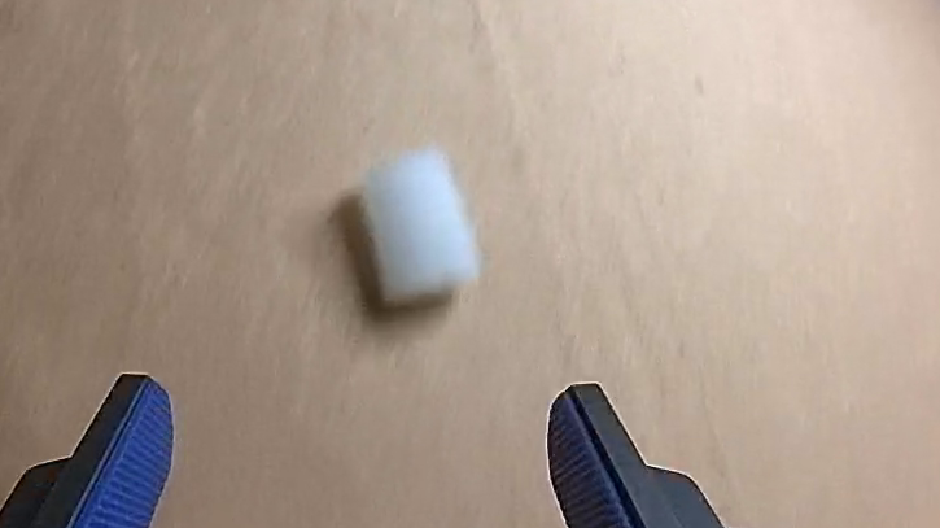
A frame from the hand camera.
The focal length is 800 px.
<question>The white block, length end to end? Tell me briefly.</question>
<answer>The maximum extent of the white block is roughly 3.1 cm.</answer>
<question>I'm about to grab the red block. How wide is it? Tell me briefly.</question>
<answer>I can't see the red block here.</answer>
